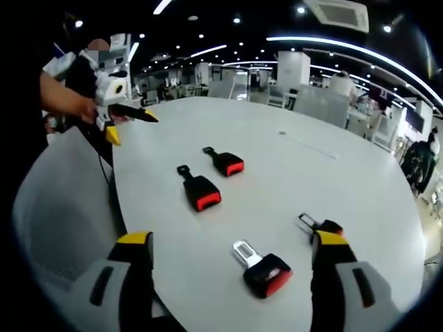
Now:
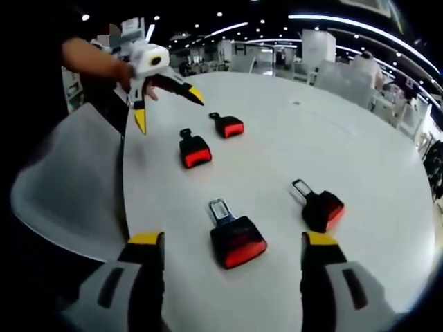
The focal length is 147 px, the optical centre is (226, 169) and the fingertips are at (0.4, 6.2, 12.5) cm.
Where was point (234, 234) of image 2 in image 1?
[266, 271]
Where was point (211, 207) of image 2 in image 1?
[235, 249]
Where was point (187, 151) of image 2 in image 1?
[196, 193]
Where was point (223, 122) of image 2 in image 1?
[223, 159]
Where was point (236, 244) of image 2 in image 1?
[269, 279]
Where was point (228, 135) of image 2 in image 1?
[229, 174]
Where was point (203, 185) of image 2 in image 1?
[218, 227]
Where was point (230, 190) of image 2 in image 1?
[245, 229]
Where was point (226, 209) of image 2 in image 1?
[251, 249]
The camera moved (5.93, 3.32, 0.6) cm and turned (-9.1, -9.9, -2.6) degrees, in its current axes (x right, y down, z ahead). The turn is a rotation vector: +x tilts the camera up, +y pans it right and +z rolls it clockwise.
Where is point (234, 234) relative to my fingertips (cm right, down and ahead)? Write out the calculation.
Same point in image 1: (266, 271)
Lens distortion: too large to triangulate
Depth ≈ 13.2 cm
Right of the camera ≈ 0.8 cm
Down from the camera ≈ 6.3 cm
From the fingertips = (right, down, depth) - fingertips = (0.8, 6.3, 13.2) - (0.4, 6.2, 12.5) = (0.4, 0.1, 0.7) cm
If I closed now, would that point be between the fingertips? maybe
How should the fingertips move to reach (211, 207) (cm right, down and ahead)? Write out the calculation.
Same point in image 1: (235, 249)
Lens distortion: large, but it has little effect on this depth
With the camera's turn undone = (235, 249) rotated by (9.1, 9.9, 2.6) degrees = (257, 223)
Parallax in x = 257 - 211 = 46 px
Pixels from centre = 257 - 226 = 31 px
Depth = (focal length × move right - pixels from centre × move ahead) / parallax = (147 × 5.93 - 31 × 0.6) / 46 = (871.71 - 18.6) / 46 = 853.11 / 46 = 18.5 cm
Right of the camera = (x - centre x) × depth / focal length = (211 - 226) × 18.5 / 147 = -1.9 cm
Down from the camera = (y - centre y) × depth / focal length = (207 - 169) × 18.5 / 147 = 4.8 cm
From the fingertips = (right, down, depth) - fingertips = (-1.9, 4.8, 18.5) - (0.4, 6.2, 12.5) = (-2.3, -1.4, 6.0) cm
If I closed now, would that point be between the fingertips? no
